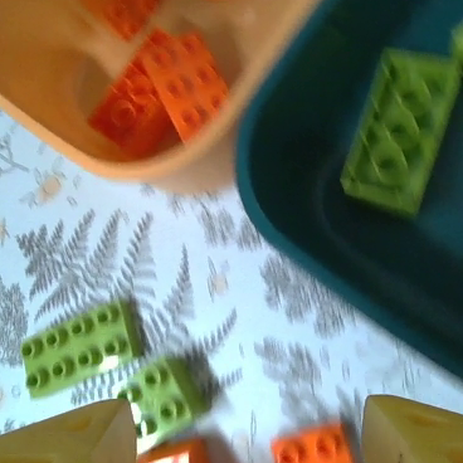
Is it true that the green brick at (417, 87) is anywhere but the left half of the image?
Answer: yes
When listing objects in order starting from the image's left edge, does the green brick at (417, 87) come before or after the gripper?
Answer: after
